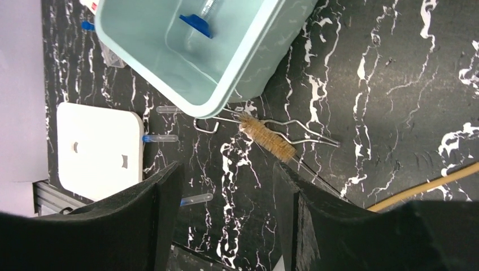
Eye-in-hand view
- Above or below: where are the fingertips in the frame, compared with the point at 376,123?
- Below.
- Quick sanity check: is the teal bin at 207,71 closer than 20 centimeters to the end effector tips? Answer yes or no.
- No.
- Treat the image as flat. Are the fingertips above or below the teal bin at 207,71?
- Below.
